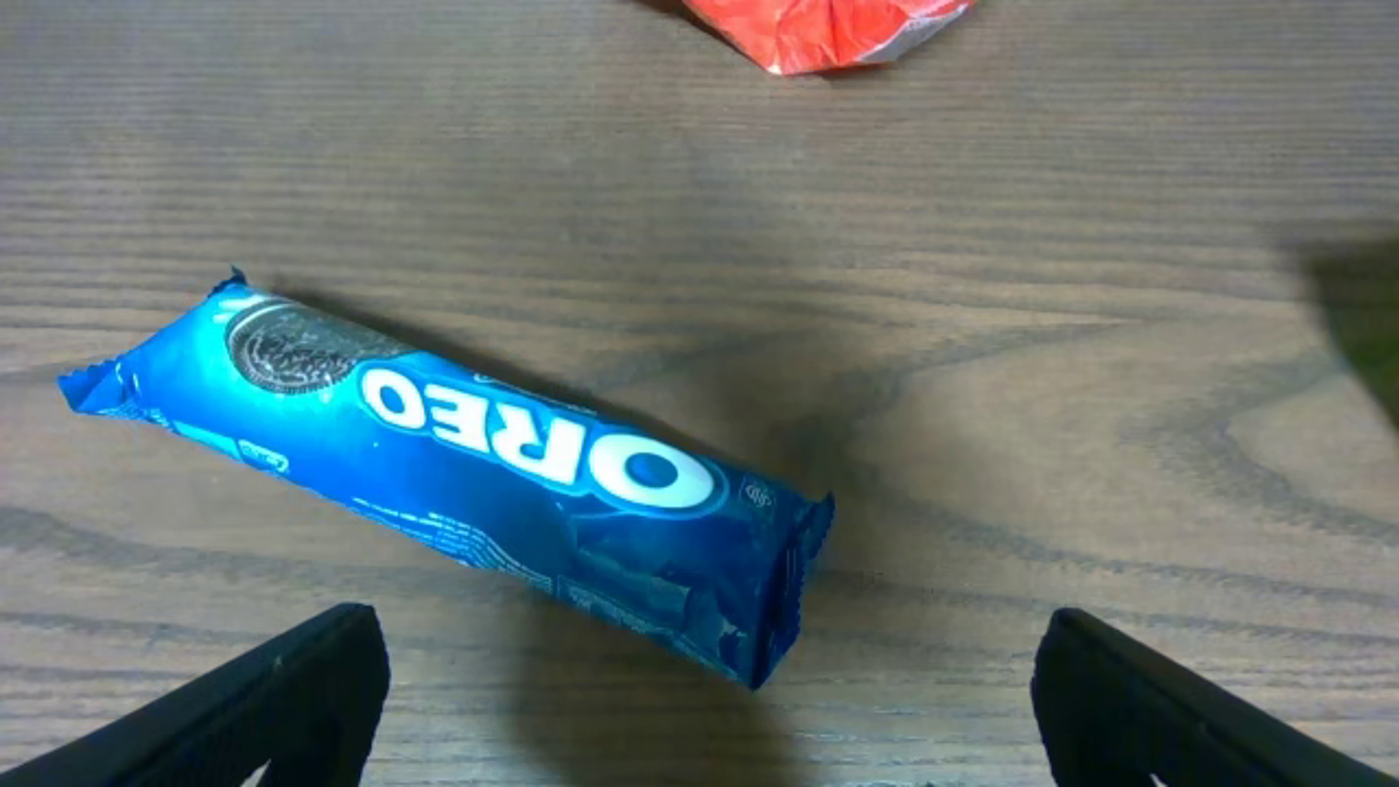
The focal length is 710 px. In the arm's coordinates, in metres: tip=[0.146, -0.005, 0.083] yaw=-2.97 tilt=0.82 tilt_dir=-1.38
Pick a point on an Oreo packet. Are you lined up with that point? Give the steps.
Oreo packet: pixel (659, 536)
Going straight down, the gripper lands at: (702, 652)
Offset right in the image ~ -0.010 m
Offset up in the image ~ 0.024 m
Image right, in the arm's axes = (cos(yaw), sin(yaw)) = (cos(-2.97), sin(-2.97)) = (-0.985, -0.171)
Image up, in the arm's axes = (-sin(yaw), cos(yaw)) = (0.171, -0.985)
Move = offset right * image right + offset up * image up = -0.010 * (-0.985, -0.171) + 0.024 * (0.171, -0.985) = (0.014, -0.022) m
Goal = tip + move = (0.146, -0.005) + (0.014, -0.022) = (0.160, -0.027) m
Length of the move = sqrt(0.014**2 + (-0.022)**2) = 0.026 m
Lined up (within 0.02 m)? 0.026 >= 0.02, so no
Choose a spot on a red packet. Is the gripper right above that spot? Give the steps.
Red packet: pixel (798, 36)
Going straight down, the gripper lands at: (702, 652)
Offset right in the image ~ 0.030 m
Offset up in the image ~ 0.196 m
Image right, in the arm's axes = (cos(yaw), sin(yaw)) = (cos(-2.97), sin(-2.97)) = (-0.985, -0.171)
Image up, in the arm's axes = (-sin(yaw), cos(yaw)) = (0.171, -0.985)
Move = offset right * image right + offset up * image up = 0.030 * (-0.985, -0.171) + 0.196 * (0.171, -0.985) = (0.004, -0.198) m
Goal = tip + move = (0.146, -0.005) + (0.004, -0.198) = (0.150, -0.203) m
Length of the move = sqrt(0.004**2 + (-0.198)**2) = 0.198 m
Lined up (within 0.02 m)? 0.198 >= 0.02, so no
